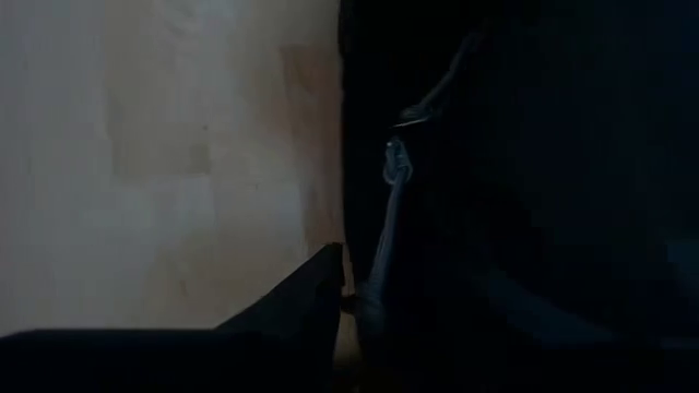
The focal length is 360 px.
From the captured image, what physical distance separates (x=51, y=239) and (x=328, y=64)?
0.16 m

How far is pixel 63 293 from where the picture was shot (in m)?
0.16

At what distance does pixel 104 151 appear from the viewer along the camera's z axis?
0.17 meters

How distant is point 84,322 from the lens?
0.16m

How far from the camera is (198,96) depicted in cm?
18.1

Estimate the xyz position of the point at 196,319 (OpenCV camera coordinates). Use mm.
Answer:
(-76, 58, 170)

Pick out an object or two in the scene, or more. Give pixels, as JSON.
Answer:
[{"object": "grey zip cord", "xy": [384, 236]}]

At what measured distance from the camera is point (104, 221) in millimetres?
164

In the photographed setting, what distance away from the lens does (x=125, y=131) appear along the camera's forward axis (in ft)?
0.56

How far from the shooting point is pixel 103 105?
16.9cm

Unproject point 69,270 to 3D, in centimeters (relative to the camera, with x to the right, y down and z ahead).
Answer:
(-12.8, 3.2, 15.8)

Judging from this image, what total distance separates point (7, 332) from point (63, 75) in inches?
4.57

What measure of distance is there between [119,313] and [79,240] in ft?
0.12

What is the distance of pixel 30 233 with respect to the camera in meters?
0.16

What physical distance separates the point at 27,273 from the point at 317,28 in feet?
0.60
